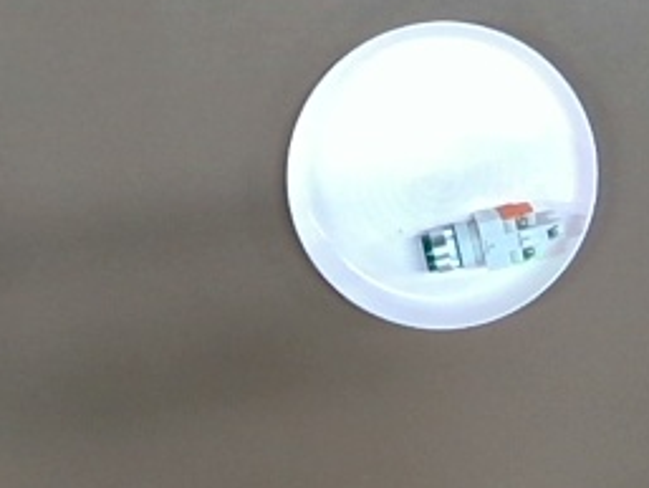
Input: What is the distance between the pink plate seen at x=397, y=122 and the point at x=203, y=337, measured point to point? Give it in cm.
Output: 18.4
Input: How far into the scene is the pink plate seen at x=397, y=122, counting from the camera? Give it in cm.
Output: 58.3
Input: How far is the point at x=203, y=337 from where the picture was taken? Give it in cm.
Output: 62.6
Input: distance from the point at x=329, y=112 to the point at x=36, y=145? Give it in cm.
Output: 18.4
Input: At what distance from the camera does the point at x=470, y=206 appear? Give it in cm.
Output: 59.0
